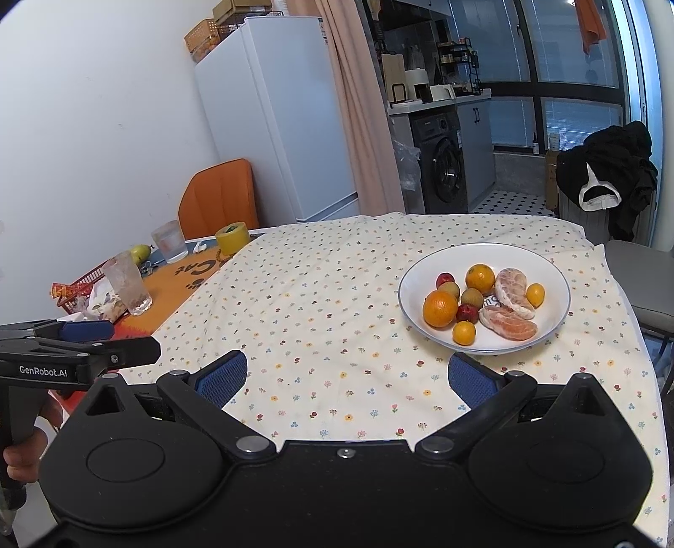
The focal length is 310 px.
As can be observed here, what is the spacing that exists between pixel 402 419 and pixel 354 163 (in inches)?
48.87

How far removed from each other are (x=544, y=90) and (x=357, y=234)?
8.250ft

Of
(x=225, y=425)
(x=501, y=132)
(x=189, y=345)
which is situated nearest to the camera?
(x=225, y=425)

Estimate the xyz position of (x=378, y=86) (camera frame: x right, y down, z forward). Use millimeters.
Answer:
(141, -869, 1229)

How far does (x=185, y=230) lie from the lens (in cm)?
133.7

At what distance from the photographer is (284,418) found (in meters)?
0.293

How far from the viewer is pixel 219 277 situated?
1.929 feet

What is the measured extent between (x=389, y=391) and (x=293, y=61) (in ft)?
3.974

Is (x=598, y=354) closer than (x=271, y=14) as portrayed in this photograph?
Yes

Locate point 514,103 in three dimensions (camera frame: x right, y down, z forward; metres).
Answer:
(1.460, -1.529, 2.139)

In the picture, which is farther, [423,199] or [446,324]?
[423,199]

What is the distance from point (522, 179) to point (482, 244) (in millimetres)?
2530

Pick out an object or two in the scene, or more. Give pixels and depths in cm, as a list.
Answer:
- washing machine (442, 169): 184.5 cm
- floral tablecloth (320, 303): 45.1 cm
- small yellow-orange fruit (464, 331): 30.5 cm
- white refrigerator (274, 122): 102.5 cm
- white plate (552, 269): 33.2 cm
- pear (141, 252): 83.4 cm

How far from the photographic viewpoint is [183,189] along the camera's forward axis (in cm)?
132.7

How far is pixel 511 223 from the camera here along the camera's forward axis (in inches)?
20.83

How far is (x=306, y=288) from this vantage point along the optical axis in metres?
0.492

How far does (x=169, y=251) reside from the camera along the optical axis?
2.495 ft

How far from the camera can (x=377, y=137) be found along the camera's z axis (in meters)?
1.325
